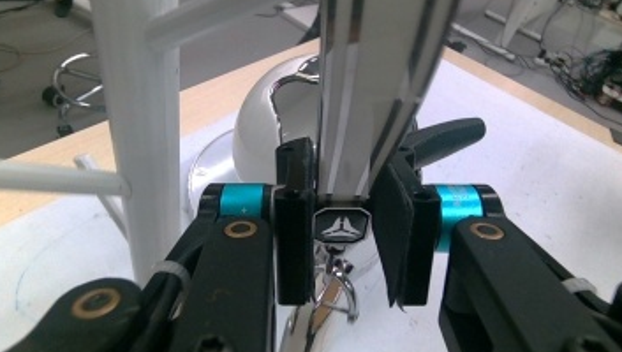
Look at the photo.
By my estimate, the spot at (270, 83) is 23.1 cm from the camera.
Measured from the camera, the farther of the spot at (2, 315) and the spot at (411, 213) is the spot at (2, 315).
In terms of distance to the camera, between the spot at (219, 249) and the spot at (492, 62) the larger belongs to the spot at (492, 62).
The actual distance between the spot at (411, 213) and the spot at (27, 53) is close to 171.9 cm.
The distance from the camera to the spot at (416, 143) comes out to 20.3 cm.
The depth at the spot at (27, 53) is 136.2 cm.
